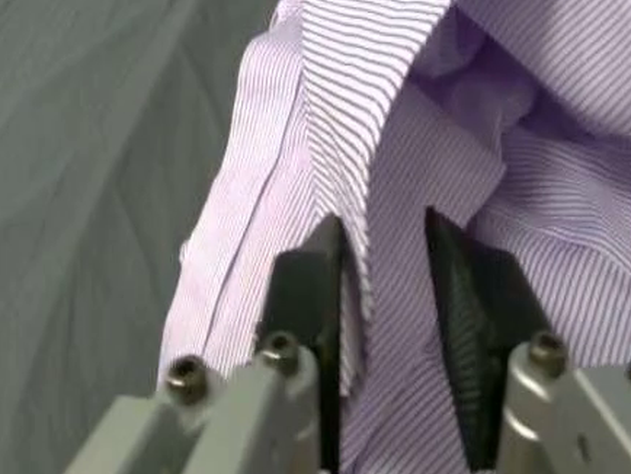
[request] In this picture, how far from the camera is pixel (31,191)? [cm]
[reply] 43.2 centimetres
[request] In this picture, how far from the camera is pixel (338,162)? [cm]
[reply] 13.9 centimetres
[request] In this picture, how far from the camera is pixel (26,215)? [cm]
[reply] 41.9 centimetres
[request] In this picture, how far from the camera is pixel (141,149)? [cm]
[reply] 40.2 centimetres
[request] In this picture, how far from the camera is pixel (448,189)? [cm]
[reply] 16.8 centimetres
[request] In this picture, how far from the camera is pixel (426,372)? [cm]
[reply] 14.9 centimetres
